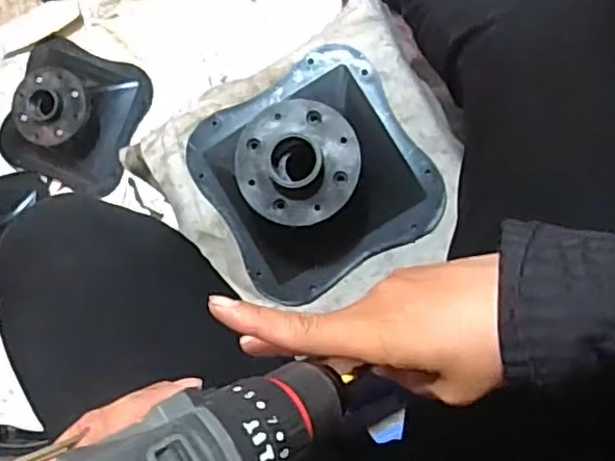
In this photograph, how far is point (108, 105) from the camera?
0.83 m

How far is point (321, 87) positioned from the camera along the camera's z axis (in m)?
0.56

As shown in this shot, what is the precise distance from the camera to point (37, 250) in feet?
1.72

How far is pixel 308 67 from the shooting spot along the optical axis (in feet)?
1.86

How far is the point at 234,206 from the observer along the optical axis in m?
0.57

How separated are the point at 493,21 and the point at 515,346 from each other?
0.26 meters

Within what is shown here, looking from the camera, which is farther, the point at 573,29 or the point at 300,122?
the point at 300,122

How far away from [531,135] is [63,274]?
0.38 metres

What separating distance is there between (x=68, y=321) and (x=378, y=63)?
1.112 feet

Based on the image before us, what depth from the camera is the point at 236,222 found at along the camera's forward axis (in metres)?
0.57

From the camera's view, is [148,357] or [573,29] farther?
[148,357]

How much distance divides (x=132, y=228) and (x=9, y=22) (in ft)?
1.69

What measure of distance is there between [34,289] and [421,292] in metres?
0.35

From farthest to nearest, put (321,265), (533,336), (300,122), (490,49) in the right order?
(321,265) > (300,122) > (490,49) > (533,336)

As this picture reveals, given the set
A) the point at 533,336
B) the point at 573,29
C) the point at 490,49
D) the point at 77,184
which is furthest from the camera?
the point at 77,184

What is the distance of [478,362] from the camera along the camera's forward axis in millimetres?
290

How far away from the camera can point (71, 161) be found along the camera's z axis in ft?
2.78

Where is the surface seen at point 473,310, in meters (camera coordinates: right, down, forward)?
(0.075, 0.036, 0.300)

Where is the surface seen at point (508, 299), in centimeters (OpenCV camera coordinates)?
(8.4, 2.8, 27.8)

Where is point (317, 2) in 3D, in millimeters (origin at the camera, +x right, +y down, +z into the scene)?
(12, -293, 828)

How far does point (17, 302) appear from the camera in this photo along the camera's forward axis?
52.1 centimetres

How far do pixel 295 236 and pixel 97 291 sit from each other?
172mm
